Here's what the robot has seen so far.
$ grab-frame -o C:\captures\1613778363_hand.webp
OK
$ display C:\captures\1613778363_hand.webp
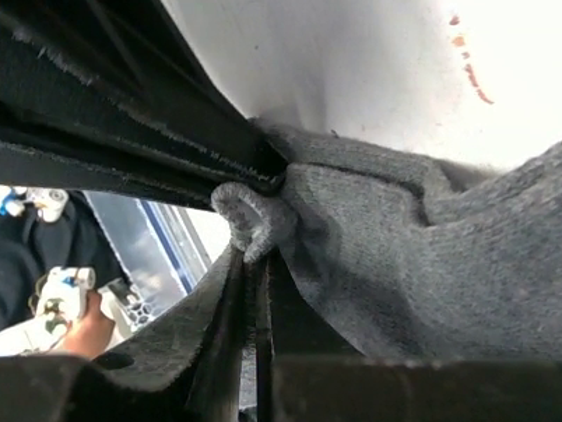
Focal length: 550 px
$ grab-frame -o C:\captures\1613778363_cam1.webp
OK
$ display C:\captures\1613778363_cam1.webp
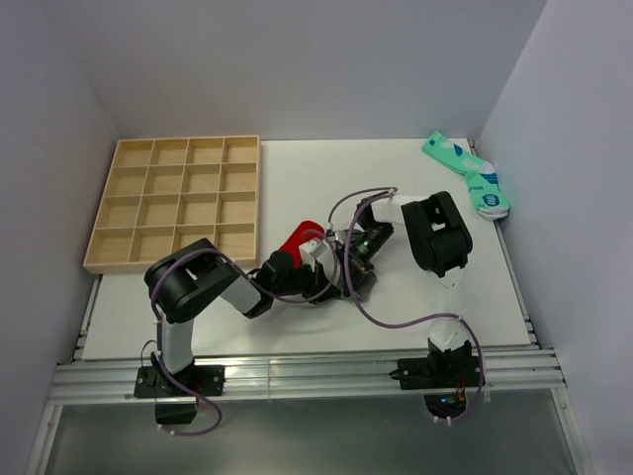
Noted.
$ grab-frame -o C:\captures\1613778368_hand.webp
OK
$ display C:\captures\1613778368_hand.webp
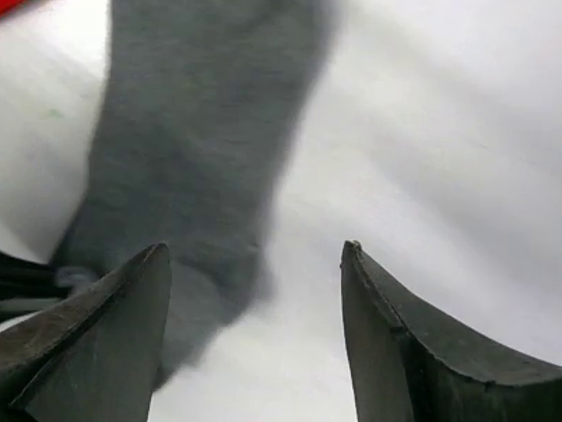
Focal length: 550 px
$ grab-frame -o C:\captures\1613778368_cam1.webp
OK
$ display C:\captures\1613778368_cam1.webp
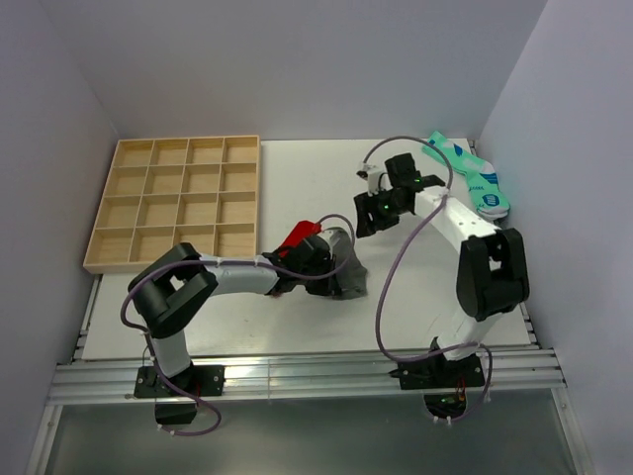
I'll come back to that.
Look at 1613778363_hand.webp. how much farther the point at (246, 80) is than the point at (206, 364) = 0.067 m
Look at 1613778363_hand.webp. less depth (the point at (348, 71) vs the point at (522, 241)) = the point at (522, 241)
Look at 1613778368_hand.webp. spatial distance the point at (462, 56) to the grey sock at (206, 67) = 0.100 m
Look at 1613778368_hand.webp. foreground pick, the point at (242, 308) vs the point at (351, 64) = the point at (351, 64)
